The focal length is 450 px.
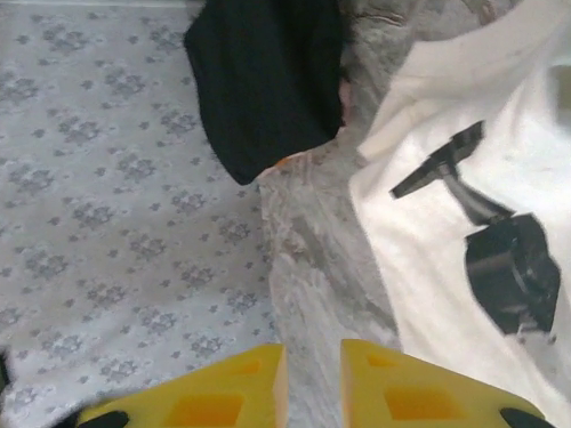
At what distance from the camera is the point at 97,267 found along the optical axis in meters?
0.635

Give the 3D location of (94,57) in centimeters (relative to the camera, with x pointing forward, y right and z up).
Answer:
(58.7, -25.1, 20.6)

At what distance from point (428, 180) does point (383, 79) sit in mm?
123

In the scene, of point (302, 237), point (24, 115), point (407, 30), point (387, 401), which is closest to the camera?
point (387, 401)

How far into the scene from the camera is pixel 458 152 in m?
0.211

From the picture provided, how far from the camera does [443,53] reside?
264 millimetres

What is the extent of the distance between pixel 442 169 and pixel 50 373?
0.624m

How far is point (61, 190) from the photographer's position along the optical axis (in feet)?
1.972

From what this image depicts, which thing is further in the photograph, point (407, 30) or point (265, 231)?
point (265, 231)

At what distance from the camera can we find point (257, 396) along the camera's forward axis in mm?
70

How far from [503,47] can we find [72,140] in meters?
0.543

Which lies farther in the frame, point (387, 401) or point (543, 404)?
point (543, 404)

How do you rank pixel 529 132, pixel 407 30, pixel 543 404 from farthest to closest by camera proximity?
pixel 407 30 > pixel 543 404 > pixel 529 132

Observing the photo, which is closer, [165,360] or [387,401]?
[387,401]

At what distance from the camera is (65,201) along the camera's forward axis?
0.606m

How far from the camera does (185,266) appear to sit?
0.680 meters

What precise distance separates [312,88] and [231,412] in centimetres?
30.8

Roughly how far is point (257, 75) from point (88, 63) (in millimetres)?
295

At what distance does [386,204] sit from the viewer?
10.59 inches

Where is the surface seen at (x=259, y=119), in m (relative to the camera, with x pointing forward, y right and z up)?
(0.443, -0.025, 0.095)

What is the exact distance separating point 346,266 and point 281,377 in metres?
0.354

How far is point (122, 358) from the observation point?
0.668 m

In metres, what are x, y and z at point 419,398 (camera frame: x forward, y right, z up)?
(0.072, 0.022, -0.030)
